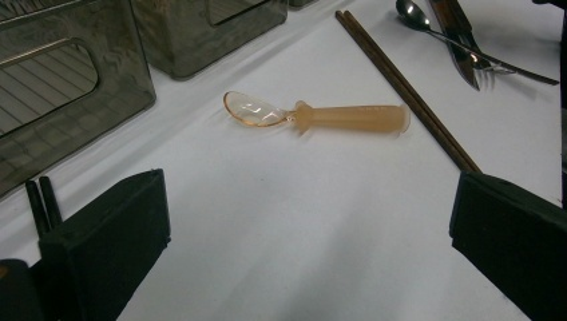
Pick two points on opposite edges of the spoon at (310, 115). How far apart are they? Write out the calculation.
Actual span ≈ 13.4 cm
Endpoints: (226, 108), (408, 124)
Apparent span = √((408 − 226)² + (124 − 108)²) = 183 px
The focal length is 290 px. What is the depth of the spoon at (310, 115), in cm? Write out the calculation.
Depth = focal length × actual span ÷ apparent span = 290 × 13.4 ÷ 183 = 21.2 cm
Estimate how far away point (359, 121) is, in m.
0.209
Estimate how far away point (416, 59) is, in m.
0.288
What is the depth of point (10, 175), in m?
0.147
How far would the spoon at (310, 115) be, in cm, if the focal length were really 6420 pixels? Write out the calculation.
Depth = focal length × actual span ÷ apparent span = 6420 × 13.4 ÷ 183 = 470.1 cm
